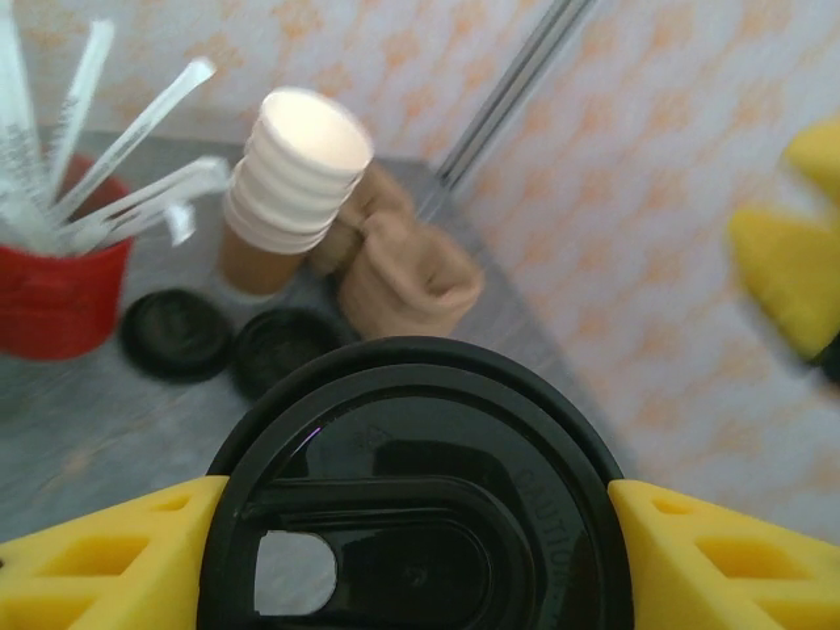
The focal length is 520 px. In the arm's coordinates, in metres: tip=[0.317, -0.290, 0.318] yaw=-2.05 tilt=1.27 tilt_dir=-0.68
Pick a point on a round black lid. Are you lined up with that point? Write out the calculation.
Round black lid: pixel (420, 433)
Going straight down, the gripper lands at: (420, 507)
Error right in the picture ≈ -0.005 m
Error up in the picture ≈ 0.010 m
Picture right, in the arm's axes = (cos(yaw), sin(yaw)) = (cos(-2.05), sin(-2.05)) = (-0.461, -0.887)
Picture up, in the arm's axes = (-sin(yaw), cos(yaw)) = (0.887, -0.461)
Move = error right × picture right + error up × picture up = -0.005 × (-0.461, -0.887) + 0.010 × (0.887, -0.461) = (0.011, 0.000) m
New position = tip + move = (0.317, -0.290) + (0.011, 0.000) = (0.328, -0.290) m
Distance to move = √(0.011² + 0.000²) = 0.011 m
Lined up (within 0.02 m)? 0.011 < 0.02, so yes
